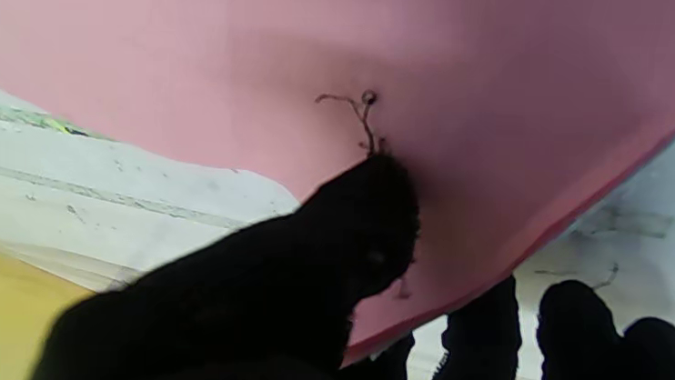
Where along the depth axis is the spot at 136,216, counting from the camera?
[A] 42.9 cm
[B] 24.2 cm
-> [B] 24.2 cm
Distance from camera: which is greater, the spot at 83,268 or the spot at 298,102?
[A] the spot at 298,102
[B] the spot at 83,268
-> [B] the spot at 83,268
How far do you reckon the spot at 298,102 is from the spot at 21,341?
[A] 40.1 cm
[B] 20.2 cm
-> [A] 40.1 cm
Which is nearer to us in this shot, the spot at 528,49 or the spot at 596,257?
[A] the spot at 528,49
[B] the spot at 596,257
-> [A] the spot at 528,49
Where along the depth axis is the spot at 21,341, counting from the camera?
[A] 41.6 cm
[B] 83.0 cm
-> [A] 41.6 cm
